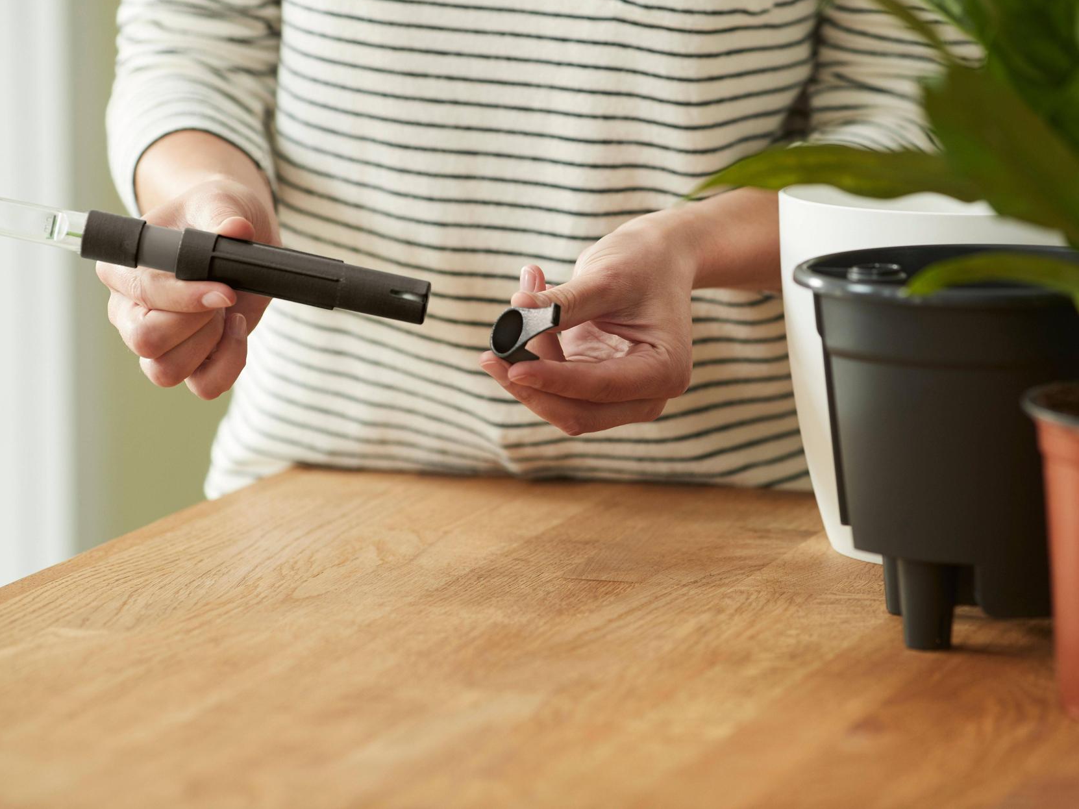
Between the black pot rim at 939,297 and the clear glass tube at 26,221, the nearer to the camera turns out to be the black pot rim.
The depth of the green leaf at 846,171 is 84.5 cm.
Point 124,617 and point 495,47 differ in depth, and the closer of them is point 124,617.
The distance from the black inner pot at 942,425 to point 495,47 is 50.9 cm.
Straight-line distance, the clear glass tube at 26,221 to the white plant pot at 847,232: 42.2 cm.
